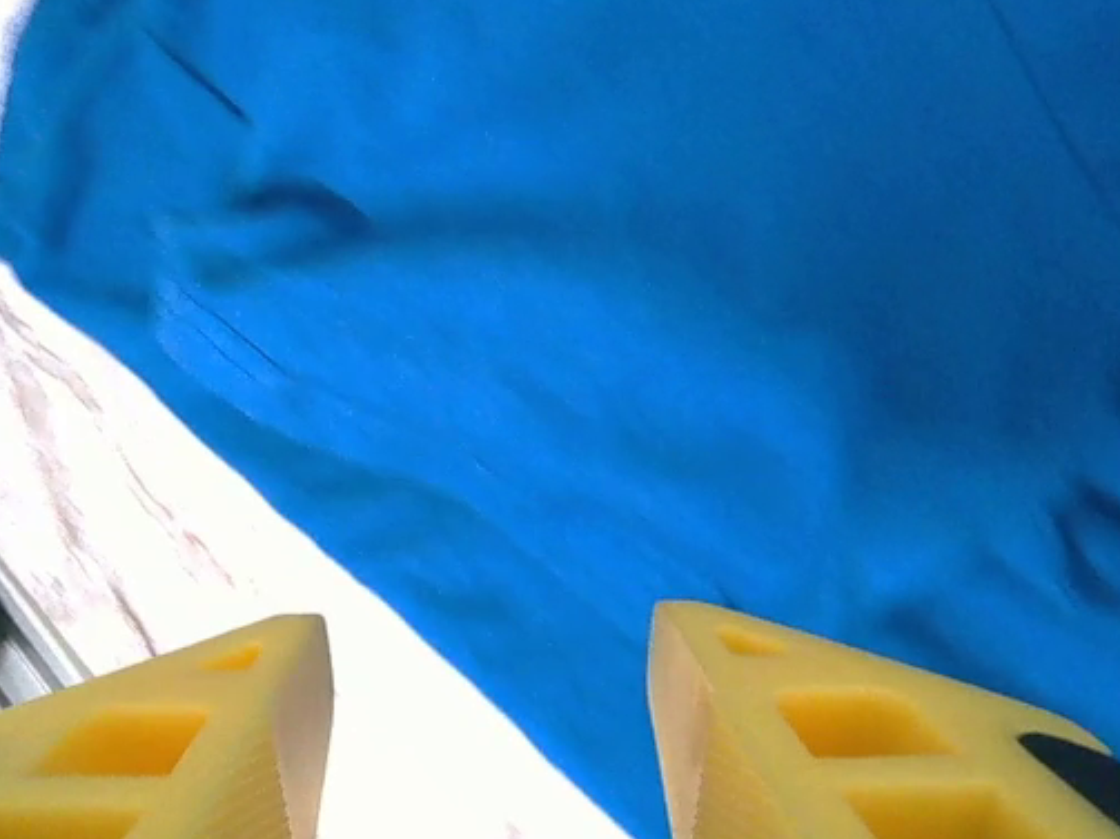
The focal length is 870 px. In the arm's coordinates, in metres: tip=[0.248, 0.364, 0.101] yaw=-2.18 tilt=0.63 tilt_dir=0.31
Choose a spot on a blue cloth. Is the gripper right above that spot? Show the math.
Blue cloth: pixel (655, 116)
Spot straight below the gripper: (688, 489)
Offset right in the image ≈ -0.006 m
Offset up in the image ≈ 0.066 m
Image right, in the arm's axes = (cos(yaw), sin(yaw)) = (cos(-2.18), sin(-2.18)) = (-0.572, -0.820)
Image up, in the arm's axes = (-sin(yaw), cos(yaw)) = (0.820, -0.572)
Move = offset right · image right + offset up · image up = -0.006 · (-0.572, -0.820) + 0.066 · (0.820, -0.572) = (0.058, -0.033) m
Goal = tip + move = (0.248, 0.364) + (0.058, -0.033) = (0.306, 0.331) m
Length of the move = √(0.058² + (-0.033)²) = 0.067 m
Lined up (within 0.02 m)? 0.067 ≥ 0.02, so no
